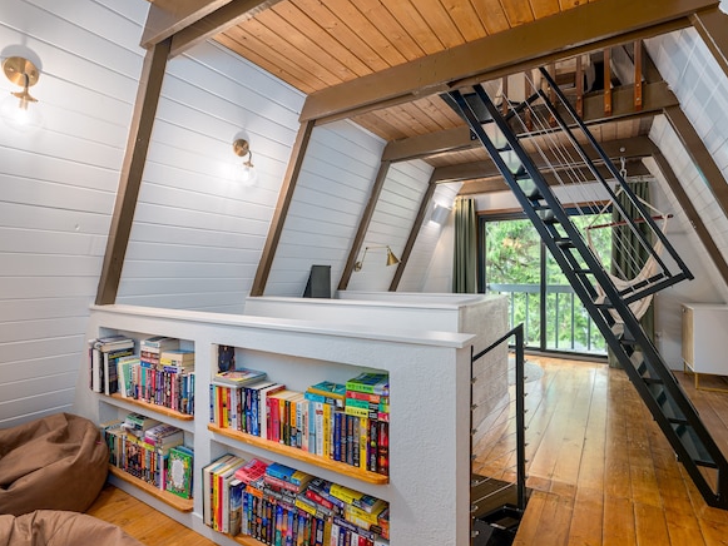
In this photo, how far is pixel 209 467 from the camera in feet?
5.98

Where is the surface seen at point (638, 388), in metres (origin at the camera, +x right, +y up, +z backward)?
(1.63, -0.69, -2.15)

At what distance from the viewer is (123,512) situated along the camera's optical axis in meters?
2.08

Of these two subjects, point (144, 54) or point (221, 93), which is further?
point (221, 93)

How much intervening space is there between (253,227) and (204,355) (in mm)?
1371

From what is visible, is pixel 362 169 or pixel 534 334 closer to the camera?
pixel 362 169

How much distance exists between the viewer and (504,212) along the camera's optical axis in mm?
5405

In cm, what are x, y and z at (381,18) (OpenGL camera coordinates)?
(9, 127, -189)

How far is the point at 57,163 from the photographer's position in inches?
74.0

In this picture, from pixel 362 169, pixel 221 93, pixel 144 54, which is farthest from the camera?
pixel 362 169

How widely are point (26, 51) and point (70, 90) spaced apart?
19 centimetres

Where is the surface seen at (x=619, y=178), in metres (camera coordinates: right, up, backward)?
(1.77, 0.65, -2.54)

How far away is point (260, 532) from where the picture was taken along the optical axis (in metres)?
1.67

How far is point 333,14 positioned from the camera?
6.18ft

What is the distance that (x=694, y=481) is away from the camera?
191 cm

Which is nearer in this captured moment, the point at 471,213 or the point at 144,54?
the point at 144,54

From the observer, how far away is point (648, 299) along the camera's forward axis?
3576mm

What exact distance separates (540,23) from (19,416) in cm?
359

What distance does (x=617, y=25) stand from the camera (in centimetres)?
163

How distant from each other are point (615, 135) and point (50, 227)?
441cm

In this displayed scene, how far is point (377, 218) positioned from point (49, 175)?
2890mm

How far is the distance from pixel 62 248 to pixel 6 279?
273mm

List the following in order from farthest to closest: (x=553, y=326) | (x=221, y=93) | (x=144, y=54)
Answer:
(x=553, y=326), (x=221, y=93), (x=144, y=54)
